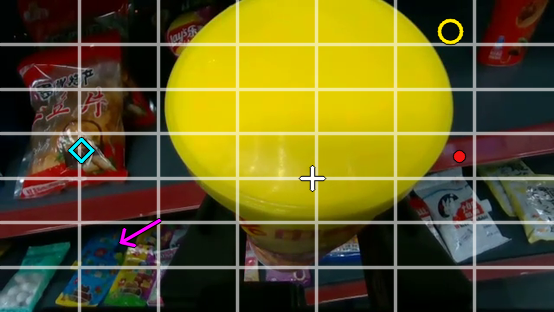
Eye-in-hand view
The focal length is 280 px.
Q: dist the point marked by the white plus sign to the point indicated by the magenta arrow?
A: 36.7 inches
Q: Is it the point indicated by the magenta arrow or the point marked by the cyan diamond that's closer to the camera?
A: the point marked by the cyan diamond
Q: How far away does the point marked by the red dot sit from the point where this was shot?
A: 14.3 inches
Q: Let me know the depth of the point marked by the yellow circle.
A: 22.2 inches
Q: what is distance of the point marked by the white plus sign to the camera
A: 2.3 inches
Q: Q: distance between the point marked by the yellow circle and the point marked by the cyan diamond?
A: 27.8 inches
